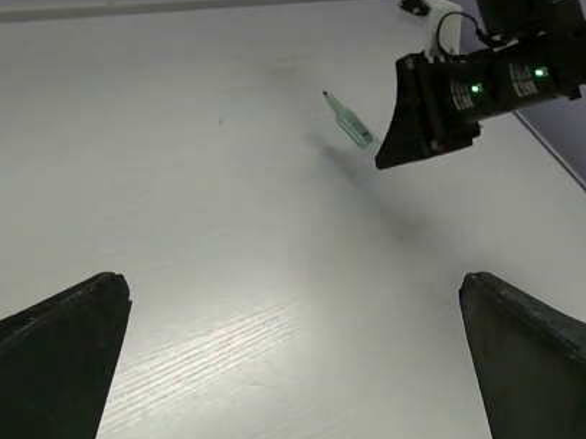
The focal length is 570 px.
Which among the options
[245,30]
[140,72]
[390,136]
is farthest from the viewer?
[245,30]

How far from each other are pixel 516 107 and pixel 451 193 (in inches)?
7.86

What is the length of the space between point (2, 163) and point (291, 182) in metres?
0.273

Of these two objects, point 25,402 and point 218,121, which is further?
point 218,121

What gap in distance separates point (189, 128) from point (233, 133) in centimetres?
4.8

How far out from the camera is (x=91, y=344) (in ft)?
0.421

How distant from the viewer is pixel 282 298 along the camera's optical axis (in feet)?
1.685

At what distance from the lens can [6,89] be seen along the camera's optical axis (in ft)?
1.806

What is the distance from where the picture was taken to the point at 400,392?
19.53 inches

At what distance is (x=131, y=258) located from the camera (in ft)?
1.606

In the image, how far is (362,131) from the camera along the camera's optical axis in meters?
0.668

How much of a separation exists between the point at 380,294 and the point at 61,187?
0.313m

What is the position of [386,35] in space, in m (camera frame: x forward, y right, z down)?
(0.837, 0.141, -0.276)

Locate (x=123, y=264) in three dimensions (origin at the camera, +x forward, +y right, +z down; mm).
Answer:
(484, -144, 38)

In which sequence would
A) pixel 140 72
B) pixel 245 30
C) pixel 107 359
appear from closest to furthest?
pixel 107 359
pixel 140 72
pixel 245 30

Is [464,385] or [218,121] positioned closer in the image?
[464,385]

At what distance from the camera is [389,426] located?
47.4 centimetres

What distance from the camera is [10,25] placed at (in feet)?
1.981

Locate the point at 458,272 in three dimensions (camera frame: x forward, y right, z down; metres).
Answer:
(0.602, 0.179, 0.058)

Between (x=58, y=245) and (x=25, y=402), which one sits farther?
(x=58, y=245)

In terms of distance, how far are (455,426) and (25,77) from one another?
52.9cm

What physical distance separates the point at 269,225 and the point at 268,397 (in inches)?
6.78

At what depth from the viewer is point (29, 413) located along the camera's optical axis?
0.102 m
